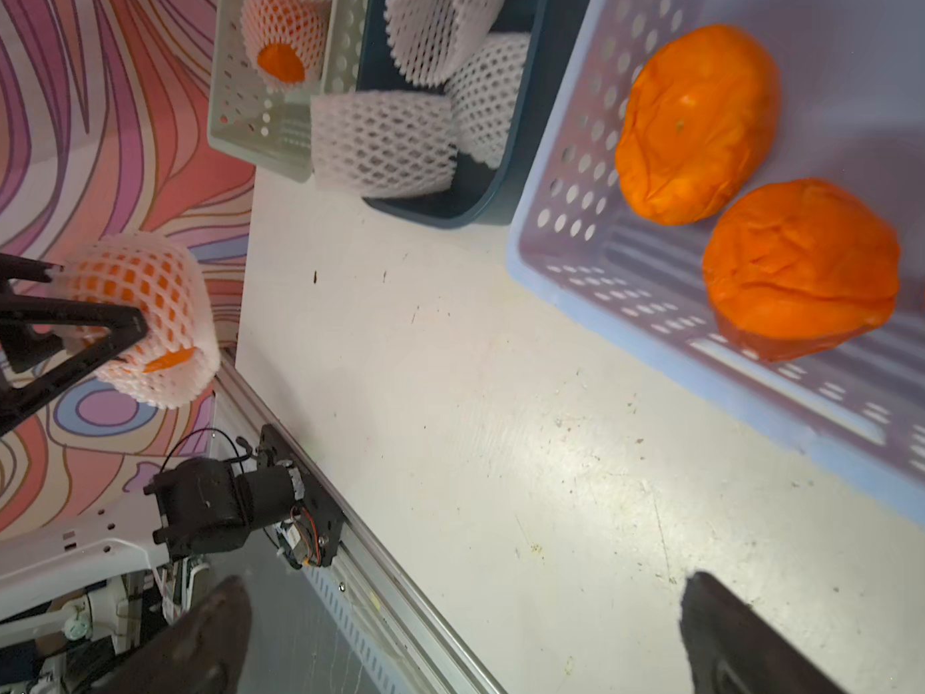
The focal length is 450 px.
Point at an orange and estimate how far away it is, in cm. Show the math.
Location: (702, 110)
Edge pixels: (626, 108), (771, 143)
Size in the image = sqrt((771 - 626)^2 + (143 - 108)^2) = 149 px
Actual size ≈ 6.4 cm
Distance = focal length * actual size / size in the image = 450 * 6.4 / 149 = 19.3 cm
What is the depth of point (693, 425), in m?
0.247
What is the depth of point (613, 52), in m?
0.207
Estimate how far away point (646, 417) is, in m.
0.264
